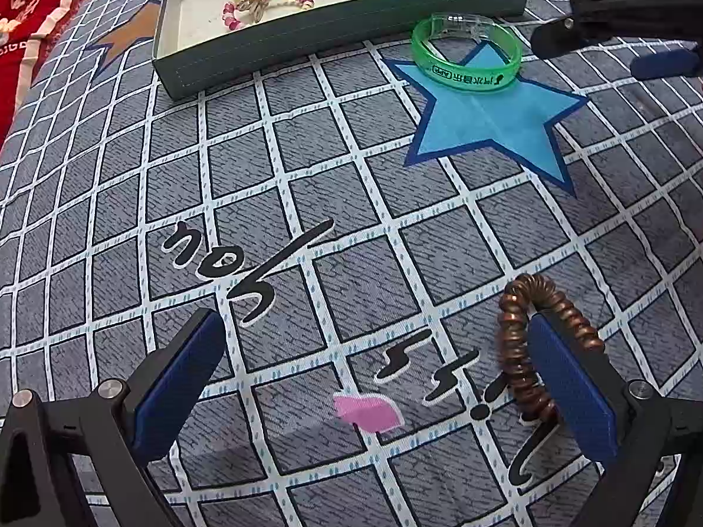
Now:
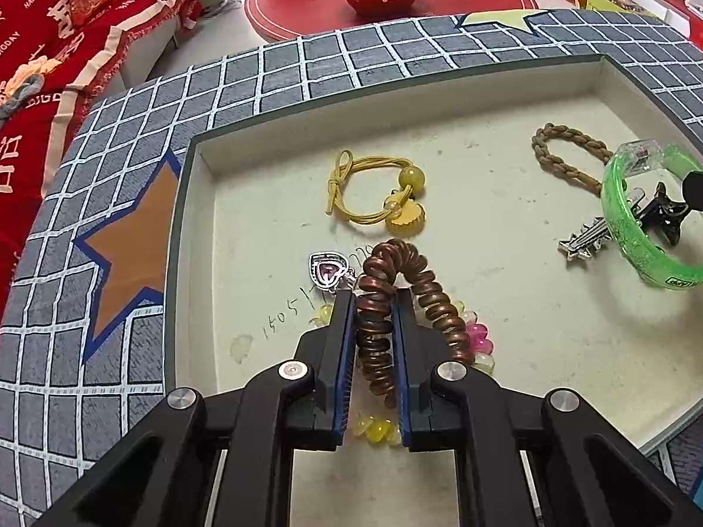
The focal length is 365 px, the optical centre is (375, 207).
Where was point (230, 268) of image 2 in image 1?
[189, 16]
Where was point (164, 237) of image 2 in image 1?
[151, 21]
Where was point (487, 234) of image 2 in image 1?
out of view
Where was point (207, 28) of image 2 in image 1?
out of view
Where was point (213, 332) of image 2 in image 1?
[178, 34]
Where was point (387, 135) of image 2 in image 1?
out of view
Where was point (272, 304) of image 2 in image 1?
[211, 18]
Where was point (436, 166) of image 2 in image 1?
out of view
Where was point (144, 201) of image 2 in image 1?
[136, 17]
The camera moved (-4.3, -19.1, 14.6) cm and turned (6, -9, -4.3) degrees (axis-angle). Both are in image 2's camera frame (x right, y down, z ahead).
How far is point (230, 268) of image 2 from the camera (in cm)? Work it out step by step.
In image 1: (189, 16)
Lens distortion: too large to triangulate
Depth ≈ 17.2 cm
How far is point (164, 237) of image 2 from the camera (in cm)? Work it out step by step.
In image 1: (151, 21)
Lens distortion: too large to triangulate
Depth ≈ 19.2 cm
